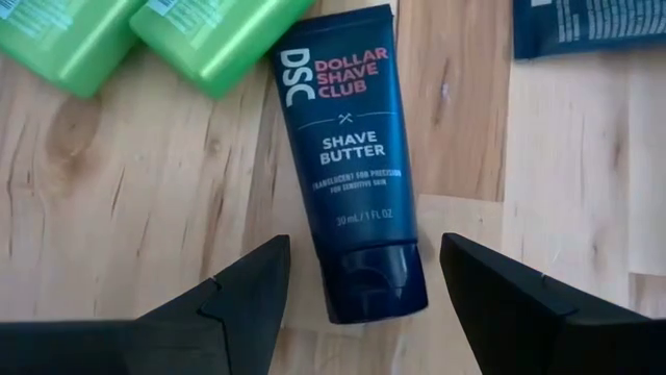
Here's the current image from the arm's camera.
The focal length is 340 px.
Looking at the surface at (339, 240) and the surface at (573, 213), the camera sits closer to the surface at (339, 240).
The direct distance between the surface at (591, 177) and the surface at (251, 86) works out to 12.3cm.
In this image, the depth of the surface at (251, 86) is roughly 11.9cm.
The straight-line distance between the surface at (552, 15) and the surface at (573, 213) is 7.0cm.
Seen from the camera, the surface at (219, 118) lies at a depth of 11.8cm.
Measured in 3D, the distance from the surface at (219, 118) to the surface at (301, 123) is 3.3cm.
